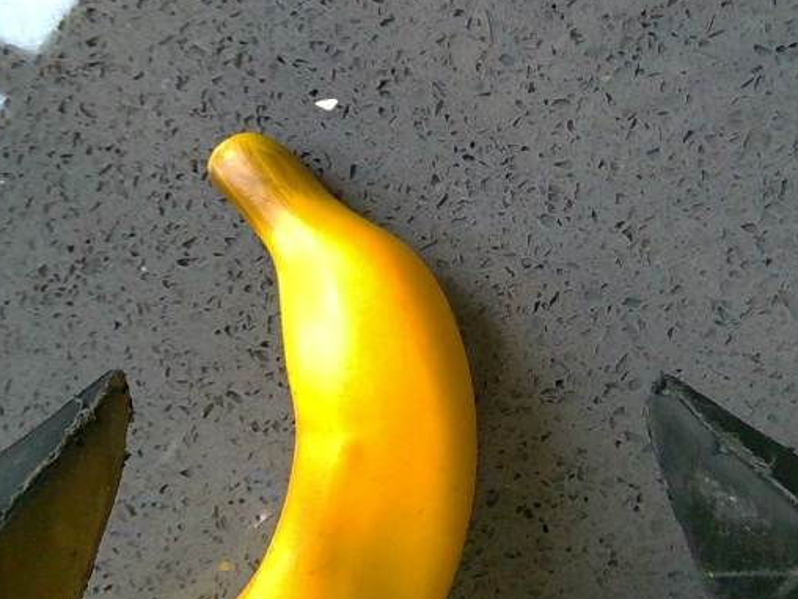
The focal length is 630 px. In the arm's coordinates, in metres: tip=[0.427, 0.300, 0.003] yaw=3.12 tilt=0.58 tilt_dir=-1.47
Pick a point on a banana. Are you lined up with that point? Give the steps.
Banana: at (366, 543)
Spot straight below the gripper: (387, 376)
Error right in the picture ≈ -0.003 m
Error up in the picture ≈ -0.030 m
Picture right, in the arm's axes = (cos(yaw), sin(yaw)) = (cos(3.12), sin(3.12)) = (-1.000, 0.022)
Picture up, in the arm's axes = (-sin(yaw), cos(yaw)) = (-0.022, -1.000)
Move = error right · picture right + error up · picture up = -0.003 · (-1.000, 0.022) + (-0.030) · (-0.022, -1.000) = (0.004, 0.030) m
Target = tip + move = (0.427, 0.300) + (0.004, 0.030) = (0.431, 0.330) m
Length of the move = √(0.004² + 0.030²) = 0.030 m
Lined up (within 0.02 m)? 0.030 ≥ 0.02, so no
